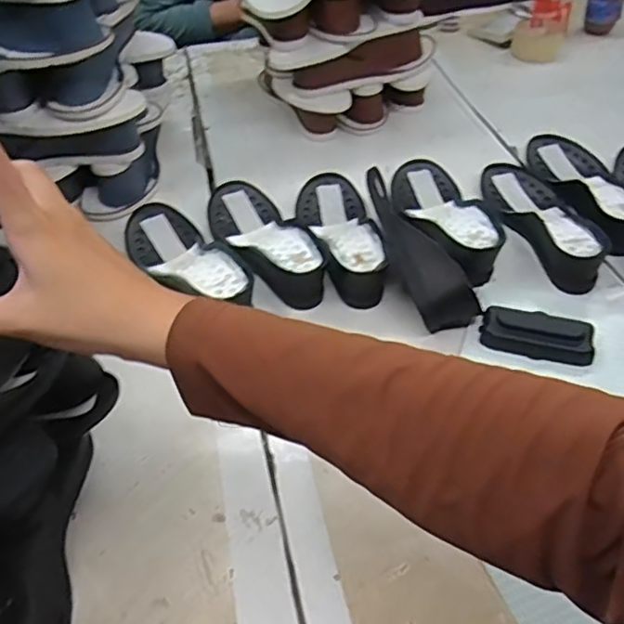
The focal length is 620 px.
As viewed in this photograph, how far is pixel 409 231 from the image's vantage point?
0.665 metres

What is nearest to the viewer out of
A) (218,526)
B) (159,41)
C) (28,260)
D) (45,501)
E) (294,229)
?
(28,260)

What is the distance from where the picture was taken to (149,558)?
0.495 meters

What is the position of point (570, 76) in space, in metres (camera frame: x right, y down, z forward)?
(0.462, -0.420, 1.105)

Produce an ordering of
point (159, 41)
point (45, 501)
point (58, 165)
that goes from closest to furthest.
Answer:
1. point (45, 501)
2. point (58, 165)
3. point (159, 41)

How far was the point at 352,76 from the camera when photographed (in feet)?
2.990

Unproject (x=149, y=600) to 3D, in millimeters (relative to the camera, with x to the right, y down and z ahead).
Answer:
(-123, 219, 471)

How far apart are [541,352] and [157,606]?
41.7 centimetres

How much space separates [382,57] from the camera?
2.959 feet

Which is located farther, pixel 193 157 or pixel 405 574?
pixel 193 157

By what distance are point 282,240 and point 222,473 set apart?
28.3 cm

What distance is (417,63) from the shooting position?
0.951 metres

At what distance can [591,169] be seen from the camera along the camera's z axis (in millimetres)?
841

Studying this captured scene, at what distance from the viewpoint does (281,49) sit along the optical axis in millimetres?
869

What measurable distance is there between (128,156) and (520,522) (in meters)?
0.672

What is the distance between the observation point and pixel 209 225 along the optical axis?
0.787m

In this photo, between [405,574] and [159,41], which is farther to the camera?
[159,41]

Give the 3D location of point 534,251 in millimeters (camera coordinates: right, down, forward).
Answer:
(269, -74, 748)

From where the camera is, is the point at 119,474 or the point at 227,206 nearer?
the point at 119,474

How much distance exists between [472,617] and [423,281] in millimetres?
317

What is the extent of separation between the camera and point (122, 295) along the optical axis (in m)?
0.330

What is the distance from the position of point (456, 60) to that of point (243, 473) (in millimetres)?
898

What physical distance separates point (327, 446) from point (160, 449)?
0.299 m
